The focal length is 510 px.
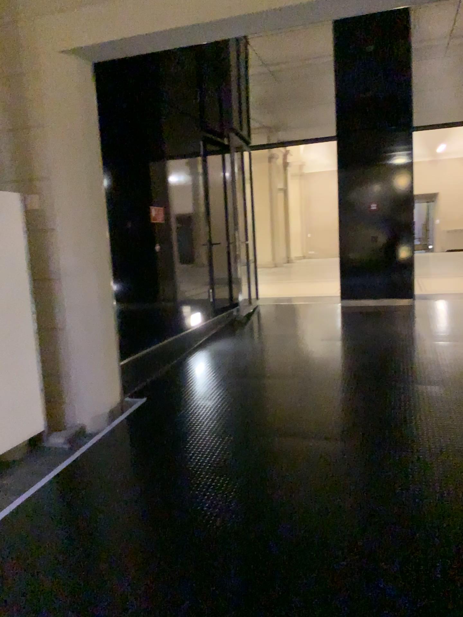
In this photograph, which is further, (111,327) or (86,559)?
(111,327)

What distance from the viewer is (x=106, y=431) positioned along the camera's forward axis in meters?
3.96

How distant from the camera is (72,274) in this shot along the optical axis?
416 centimetres

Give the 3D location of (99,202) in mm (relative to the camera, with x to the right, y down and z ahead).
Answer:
(-1063, -802, 4145)

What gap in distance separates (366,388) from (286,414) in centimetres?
87

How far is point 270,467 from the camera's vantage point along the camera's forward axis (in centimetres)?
307

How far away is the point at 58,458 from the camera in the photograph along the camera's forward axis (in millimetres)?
3623

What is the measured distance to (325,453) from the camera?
127 inches

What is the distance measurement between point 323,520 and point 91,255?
2.67 metres

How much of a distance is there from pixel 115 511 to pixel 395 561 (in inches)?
55.4

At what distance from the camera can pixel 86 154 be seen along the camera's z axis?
406cm

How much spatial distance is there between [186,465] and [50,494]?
0.81 meters

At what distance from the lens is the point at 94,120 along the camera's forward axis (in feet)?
13.4

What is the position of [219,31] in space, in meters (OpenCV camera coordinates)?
(-0.07, -1.84, 3.50)

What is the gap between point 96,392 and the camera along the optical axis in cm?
422

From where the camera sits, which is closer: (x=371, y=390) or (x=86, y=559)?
(x=86, y=559)

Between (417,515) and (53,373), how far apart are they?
3013mm

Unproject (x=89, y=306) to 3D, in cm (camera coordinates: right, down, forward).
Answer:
(-115, 4, 417)

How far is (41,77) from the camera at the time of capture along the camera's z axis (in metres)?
3.95

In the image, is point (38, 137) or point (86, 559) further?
point (38, 137)

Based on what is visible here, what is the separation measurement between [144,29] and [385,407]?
329 cm
